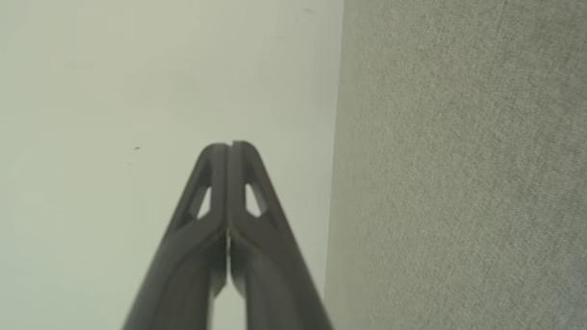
Question: How far does the camera sit from the point at (238, 23)?
Answer: About 52.7 centimetres.

Question: Is the point at (368, 322) less than 60 centimetres away from where the picture was taken? Write 1 for yes and 0 for no.
Answer: 1

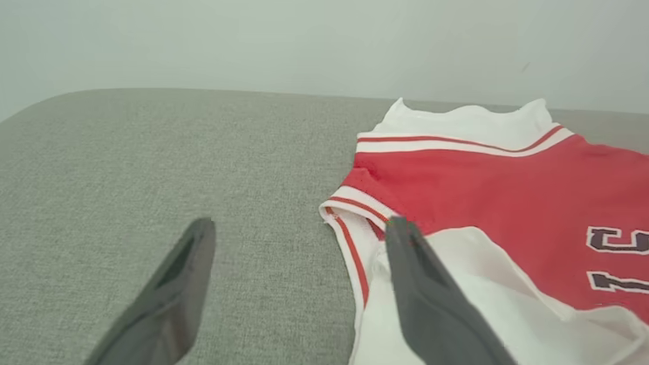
Question: How far does the camera sit from the point at (105, 113)?
Answer: About 40.0 centimetres.

Question: Is the point at (480, 205) less than 12 centimetres away from where the picture was taken? Write 1 for yes and 0 for no.
Answer: 0

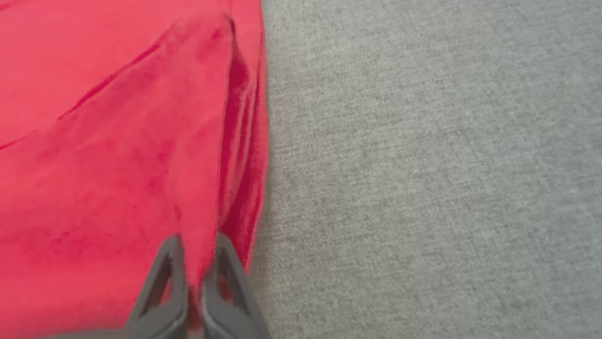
Question: How far does the camera sit from the point at (346, 80)?
Answer: About 17.1 centimetres.

Question: Is the point at (52, 261) less than 7 centimetres away from where the picture was taken? Write 1 for yes and 0 for no.
Answer: 0

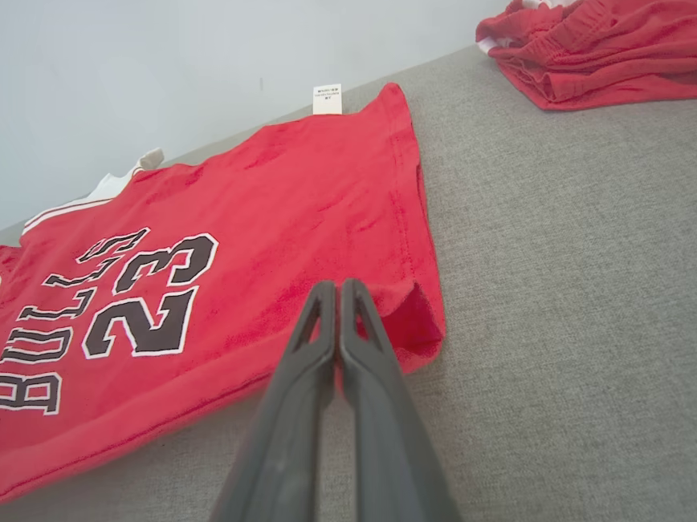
Question: How far does the camera sit from the point at (245, 256)?
Answer: About 25.3 centimetres.

Question: Is the point at (346, 12) less than 40 centimetres away from where the picture was taken? Write 1 for yes and 0 for no.
Answer: 0

